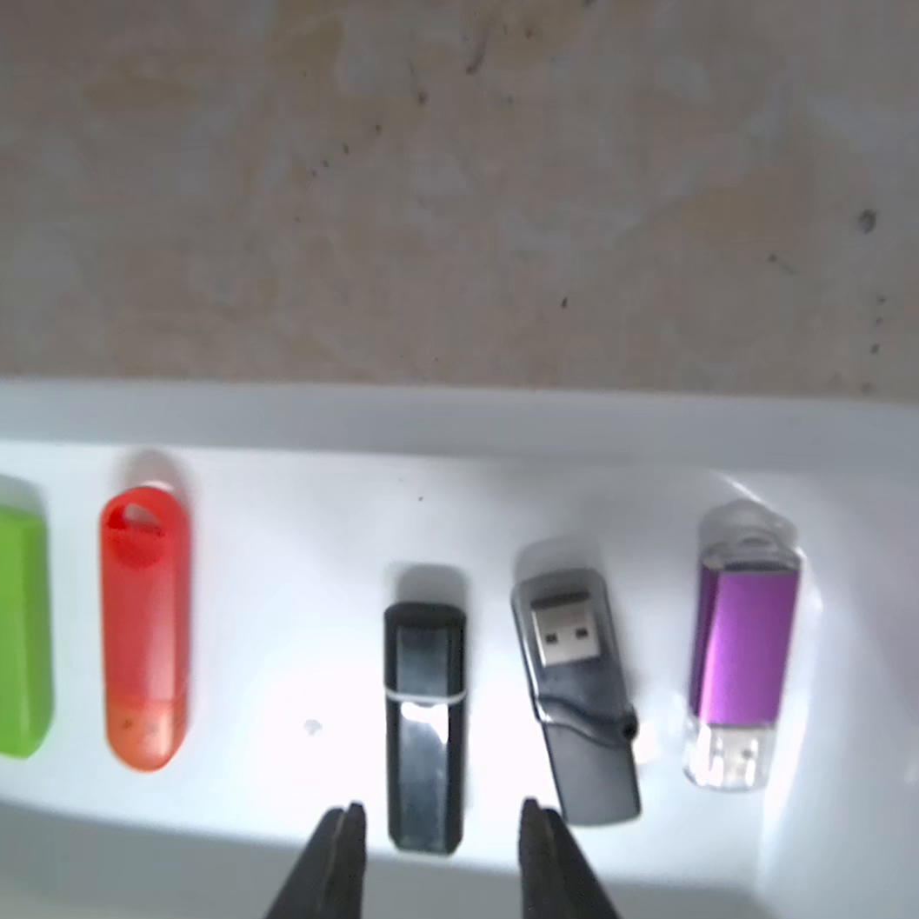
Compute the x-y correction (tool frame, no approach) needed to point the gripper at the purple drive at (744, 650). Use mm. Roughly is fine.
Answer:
right: 65 millimeters, up: 13 millimeters
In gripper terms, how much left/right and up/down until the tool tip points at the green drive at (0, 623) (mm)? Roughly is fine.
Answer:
left: 96 millimeters, up: 7 millimeters
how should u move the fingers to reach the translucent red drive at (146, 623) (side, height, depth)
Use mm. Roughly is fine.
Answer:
left: 61 millimeters, up: 9 millimeters, forward: 44 millimeters
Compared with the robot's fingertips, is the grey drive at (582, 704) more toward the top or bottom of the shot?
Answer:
top
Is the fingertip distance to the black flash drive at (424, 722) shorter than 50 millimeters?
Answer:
yep
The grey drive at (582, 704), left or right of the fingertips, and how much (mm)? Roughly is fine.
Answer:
right: 34 millimeters
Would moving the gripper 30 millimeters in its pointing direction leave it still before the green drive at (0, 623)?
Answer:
yep
